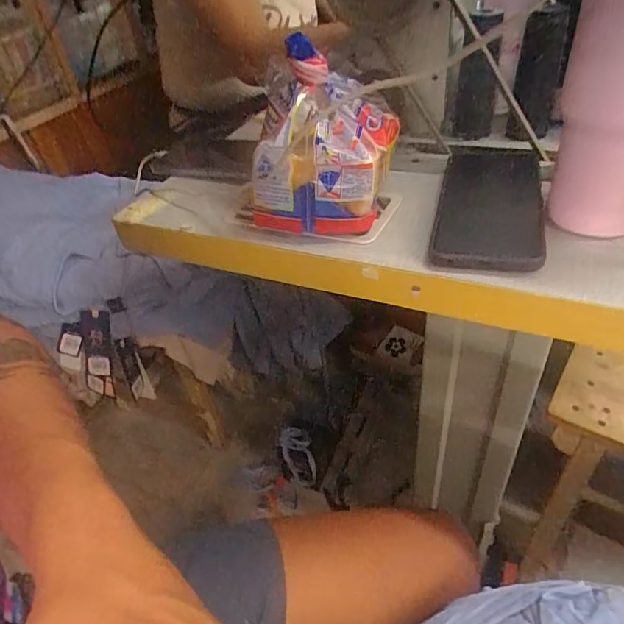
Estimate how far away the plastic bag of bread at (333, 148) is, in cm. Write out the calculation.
Opposite edges: (303, 34), (257, 226)
Actual size ~ 16.3 cm
Size in the image = sqrt((303 - 257)**2 + (226 - 34)**2) = 197 px
Focal length ~ 470 px
Depth = focal length * actual size / size in the image = 470 * 16.3 / 197 = 38.9 cm
